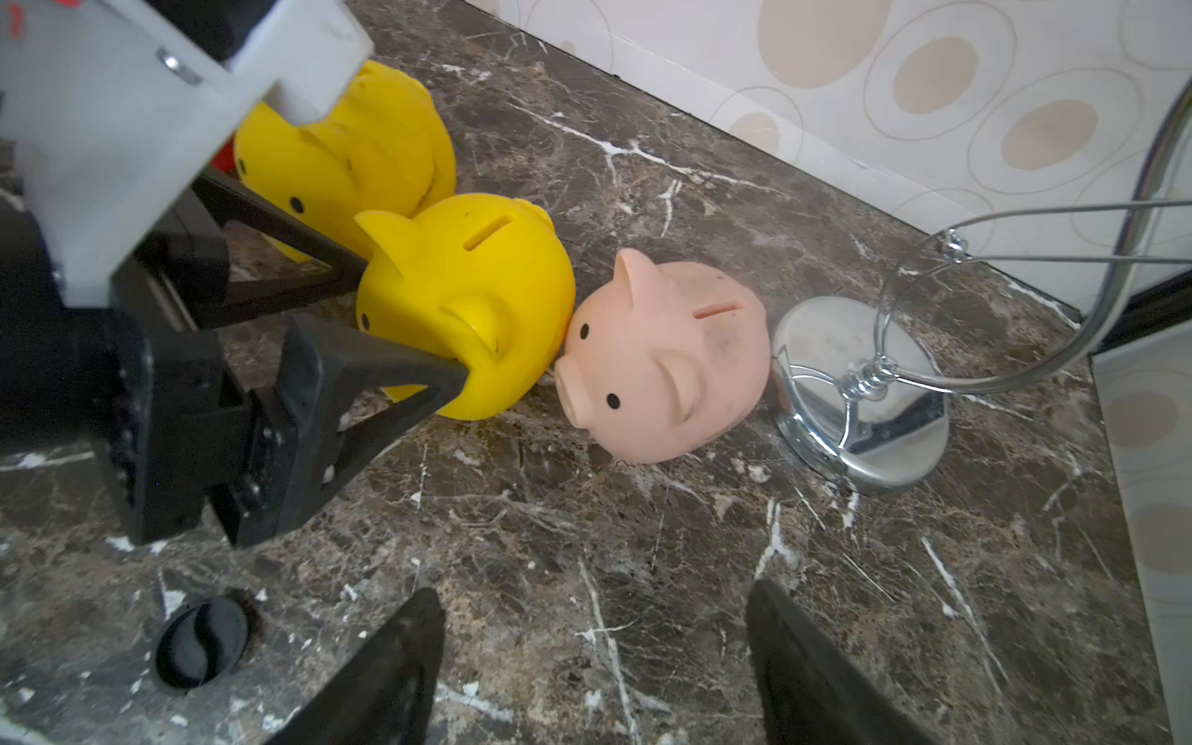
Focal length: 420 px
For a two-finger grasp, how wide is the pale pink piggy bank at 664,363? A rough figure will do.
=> 4 inches or so.
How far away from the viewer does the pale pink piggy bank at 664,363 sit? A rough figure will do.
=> I'd estimate 7 inches.
